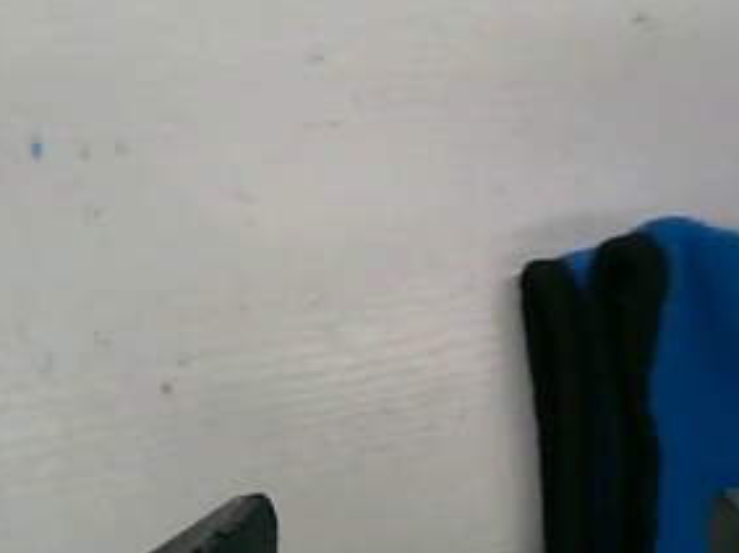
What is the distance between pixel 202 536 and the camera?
127mm

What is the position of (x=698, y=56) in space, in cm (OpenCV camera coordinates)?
(9.1, -6.2, 27.7)

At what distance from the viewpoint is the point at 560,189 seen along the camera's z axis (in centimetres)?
26.4

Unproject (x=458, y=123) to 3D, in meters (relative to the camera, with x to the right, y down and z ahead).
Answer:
(0.023, -0.039, 0.265)

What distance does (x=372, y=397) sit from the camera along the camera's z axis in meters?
0.247

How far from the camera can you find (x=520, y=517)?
0.800 feet

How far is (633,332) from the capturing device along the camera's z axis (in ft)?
0.749

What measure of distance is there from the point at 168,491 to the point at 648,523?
0.109m

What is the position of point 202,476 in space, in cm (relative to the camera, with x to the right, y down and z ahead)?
(-3.7, 4.6, 24.0)

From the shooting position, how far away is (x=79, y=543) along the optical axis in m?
0.234

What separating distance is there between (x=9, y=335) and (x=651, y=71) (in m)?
0.174

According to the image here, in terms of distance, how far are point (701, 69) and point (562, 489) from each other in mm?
126

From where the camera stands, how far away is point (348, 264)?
0.254 m

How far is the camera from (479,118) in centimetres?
26.6

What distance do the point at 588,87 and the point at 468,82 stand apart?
3.3 cm

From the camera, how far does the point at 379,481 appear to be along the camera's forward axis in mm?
243

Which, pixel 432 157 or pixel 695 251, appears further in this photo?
pixel 432 157

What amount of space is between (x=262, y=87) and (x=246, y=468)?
9.3 centimetres

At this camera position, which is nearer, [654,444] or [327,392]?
[654,444]

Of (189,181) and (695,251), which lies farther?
(189,181)

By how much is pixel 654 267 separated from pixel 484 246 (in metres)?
0.048
